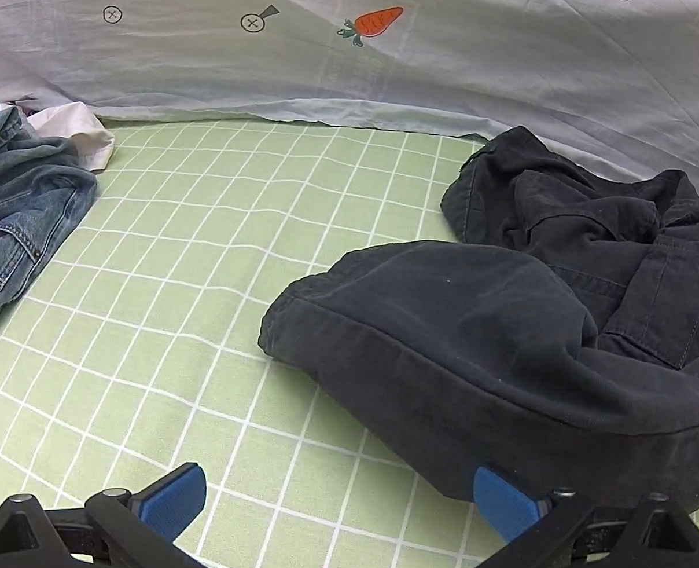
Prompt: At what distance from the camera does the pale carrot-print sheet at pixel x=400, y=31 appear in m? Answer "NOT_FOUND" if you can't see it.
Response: Roughly 0.413m.

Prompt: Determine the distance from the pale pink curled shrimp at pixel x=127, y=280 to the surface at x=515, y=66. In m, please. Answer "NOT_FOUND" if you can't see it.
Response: NOT_FOUND

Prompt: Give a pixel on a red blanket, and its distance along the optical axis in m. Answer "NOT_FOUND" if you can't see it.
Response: NOT_FOUND

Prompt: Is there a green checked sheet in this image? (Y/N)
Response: Y.

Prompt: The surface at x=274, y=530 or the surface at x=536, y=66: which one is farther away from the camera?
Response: The surface at x=536, y=66.

